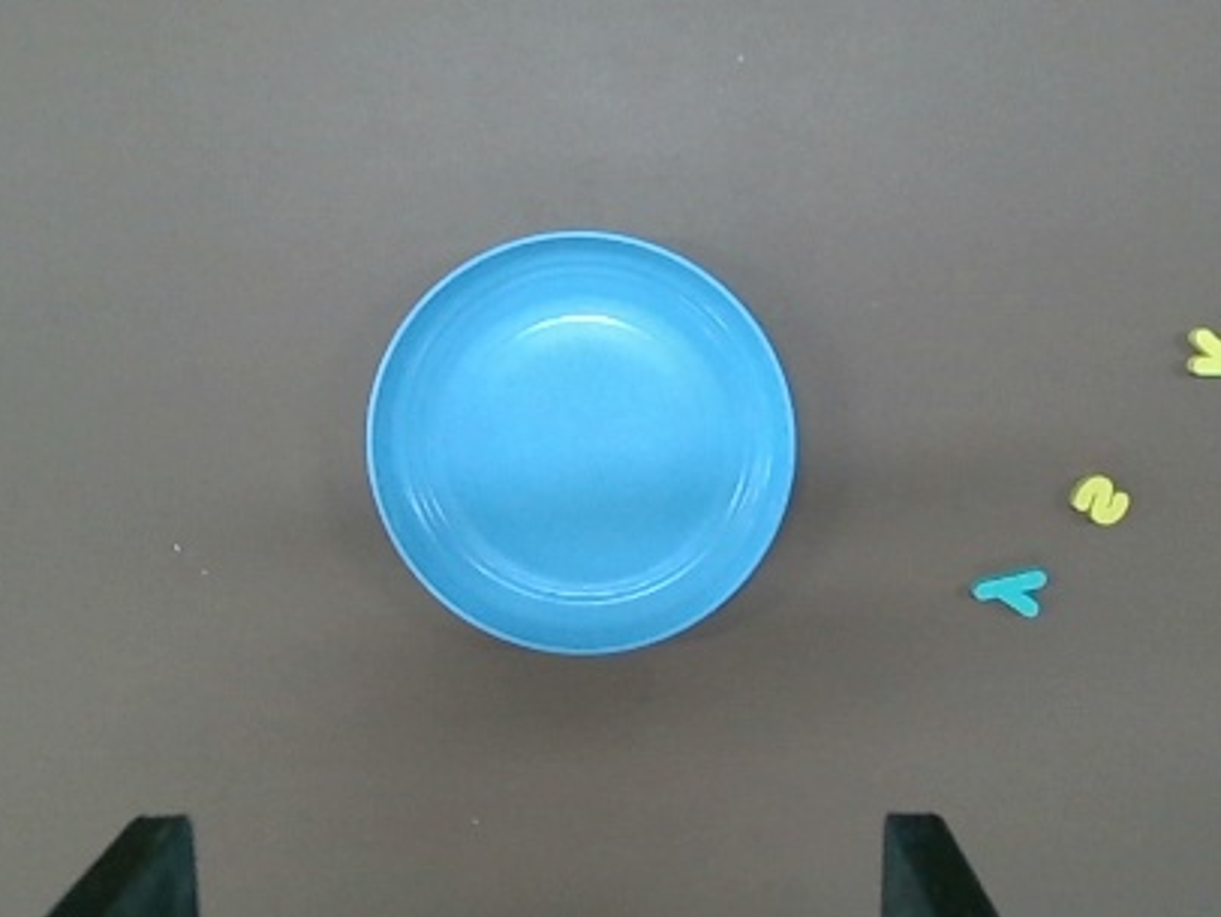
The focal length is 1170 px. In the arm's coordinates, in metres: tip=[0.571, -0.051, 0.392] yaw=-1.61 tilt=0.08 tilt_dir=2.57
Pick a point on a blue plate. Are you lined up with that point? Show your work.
Blue plate: pixel (578, 416)
Going straight down, the gripper lands at: (627, 405)
Offset right in the image: about -0.023 m
Offset up in the image: about -0.005 m
Image right, in the arm's axes = (cos(yaw), sin(yaw)) = (cos(-1.61), sin(-1.61)) = (-0.039, -0.999)
Image up, in the arm's axes = (-sin(yaw), cos(yaw)) = (0.999, -0.039)
Move = offset right * image right + offset up * image up = -0.023 * (-0.039, -0.999) + (-0.005) * (0.999, -0.039) = (-0.004, 0.023) m
Goal = tip + move = (0.571, -0.051) + (-0.004, 0.023) = (0.567, -0.028) m
Length of the move = sqrt((-0.004)^2 + 0.023^2) = 0.023 m
Lined up (within 0.02 m)? 0.023 >= 0.02, so no
